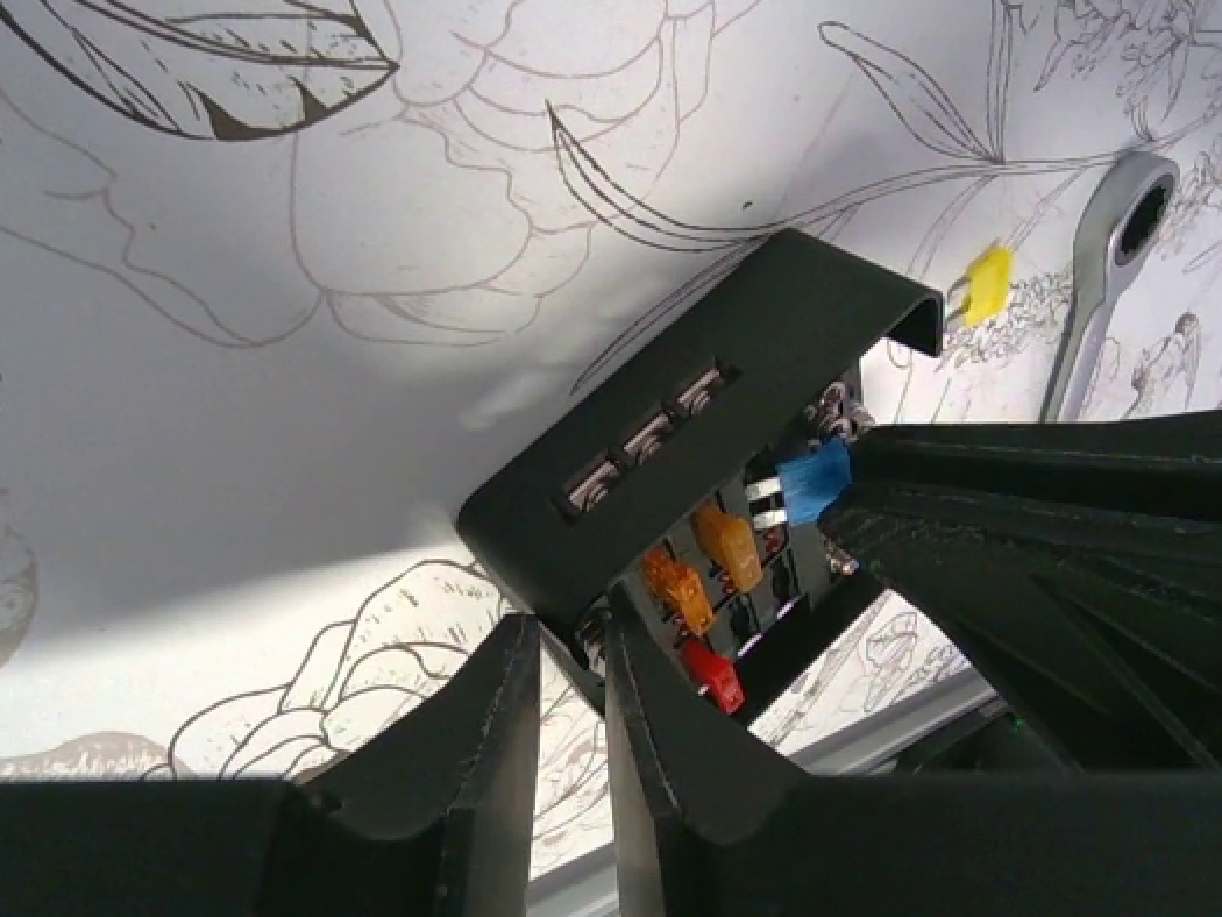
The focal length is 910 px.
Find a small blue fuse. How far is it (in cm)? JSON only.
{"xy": [808, 485], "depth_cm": 16.4}
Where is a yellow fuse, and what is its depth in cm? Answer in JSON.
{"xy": [727, 538], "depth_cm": 15.9}
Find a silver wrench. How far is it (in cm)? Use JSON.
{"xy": [1125, 208], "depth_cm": 24.4}
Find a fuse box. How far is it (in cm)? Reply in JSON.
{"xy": [643, 499], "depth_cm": 14.6}
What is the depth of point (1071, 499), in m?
0.15
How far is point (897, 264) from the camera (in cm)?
20.4
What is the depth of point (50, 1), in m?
0.09
